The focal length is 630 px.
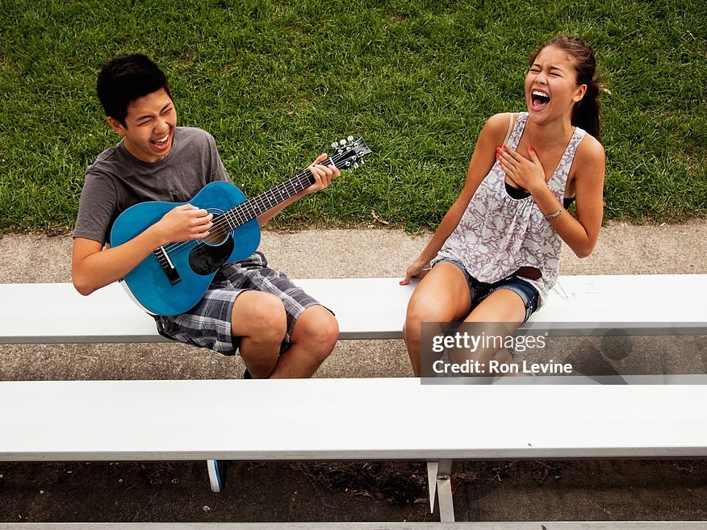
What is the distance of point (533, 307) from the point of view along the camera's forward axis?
99.5 inches

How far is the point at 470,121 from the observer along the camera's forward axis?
432 cm

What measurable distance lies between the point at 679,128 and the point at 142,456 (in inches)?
160

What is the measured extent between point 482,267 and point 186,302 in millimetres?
1167

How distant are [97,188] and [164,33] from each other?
3159 millimetres

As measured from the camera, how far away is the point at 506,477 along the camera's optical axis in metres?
2.76

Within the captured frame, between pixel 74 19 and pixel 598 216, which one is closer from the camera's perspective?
pixel 598 216

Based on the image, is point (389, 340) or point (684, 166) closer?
point (389, 340)

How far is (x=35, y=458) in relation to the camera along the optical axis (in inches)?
80.5

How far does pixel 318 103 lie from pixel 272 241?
4.16 feet

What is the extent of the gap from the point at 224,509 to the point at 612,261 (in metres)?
2.48

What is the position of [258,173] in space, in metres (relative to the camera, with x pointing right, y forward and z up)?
(-0.61, 4.02, 0.59)

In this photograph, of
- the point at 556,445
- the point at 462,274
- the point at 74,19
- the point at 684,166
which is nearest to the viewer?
the point at 556,445

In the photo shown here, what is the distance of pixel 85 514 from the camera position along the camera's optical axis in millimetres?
2603

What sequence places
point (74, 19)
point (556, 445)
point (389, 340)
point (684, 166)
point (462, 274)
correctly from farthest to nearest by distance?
point (74, 19) > point (684, 166) > point (389, 340) > point (462, 274) > point (556, 445)

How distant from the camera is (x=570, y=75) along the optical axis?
2230mm

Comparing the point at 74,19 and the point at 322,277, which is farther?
the point at 74,19

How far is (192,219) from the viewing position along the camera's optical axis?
217 centimetres

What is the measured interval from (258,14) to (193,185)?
3155mm

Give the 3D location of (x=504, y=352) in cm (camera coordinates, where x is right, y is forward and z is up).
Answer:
(59, 246, -34)

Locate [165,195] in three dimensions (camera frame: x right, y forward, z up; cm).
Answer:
(-69, 229, 25)

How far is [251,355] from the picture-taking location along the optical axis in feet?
7.66

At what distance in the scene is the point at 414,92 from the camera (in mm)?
4491
